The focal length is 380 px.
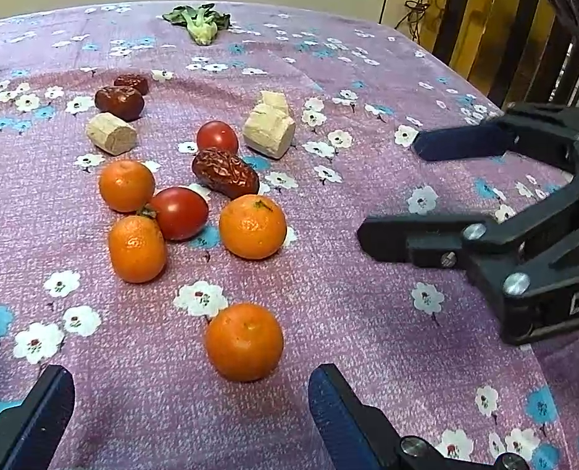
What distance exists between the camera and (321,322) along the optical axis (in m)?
0.189

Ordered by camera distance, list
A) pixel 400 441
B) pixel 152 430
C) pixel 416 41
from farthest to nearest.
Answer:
1. pixel 416 41
2. pixel 152 430
3. pixel 400 441

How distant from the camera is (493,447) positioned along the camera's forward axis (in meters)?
0.159

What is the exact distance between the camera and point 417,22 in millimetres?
1415

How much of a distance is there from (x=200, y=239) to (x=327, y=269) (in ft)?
0.241

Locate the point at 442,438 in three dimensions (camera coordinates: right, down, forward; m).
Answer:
(0.081, 0.094, 0.157)

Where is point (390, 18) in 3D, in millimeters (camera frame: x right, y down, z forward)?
(485, -913, 1406)

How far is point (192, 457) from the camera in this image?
0.126 metres

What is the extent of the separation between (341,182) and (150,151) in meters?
0.142

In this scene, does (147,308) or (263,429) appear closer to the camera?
(263,429)

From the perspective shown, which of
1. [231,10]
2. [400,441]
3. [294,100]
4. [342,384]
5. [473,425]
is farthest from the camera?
[231,10]

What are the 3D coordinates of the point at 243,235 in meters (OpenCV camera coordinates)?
(-0.023, 0.000, 0.192)

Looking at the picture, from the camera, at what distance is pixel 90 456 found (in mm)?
113

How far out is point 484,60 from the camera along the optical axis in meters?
1.251

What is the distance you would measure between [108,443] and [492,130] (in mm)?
227

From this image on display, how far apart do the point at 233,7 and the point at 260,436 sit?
29.15 inches

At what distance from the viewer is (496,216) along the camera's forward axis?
0.301 meters

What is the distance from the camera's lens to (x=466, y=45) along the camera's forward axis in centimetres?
130.0

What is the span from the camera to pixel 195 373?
0.154 metres

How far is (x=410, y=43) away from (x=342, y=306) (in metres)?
0.714

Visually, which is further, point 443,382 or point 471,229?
point 443,382

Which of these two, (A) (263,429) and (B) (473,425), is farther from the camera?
(B) (473,425)

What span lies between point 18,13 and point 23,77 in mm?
1099
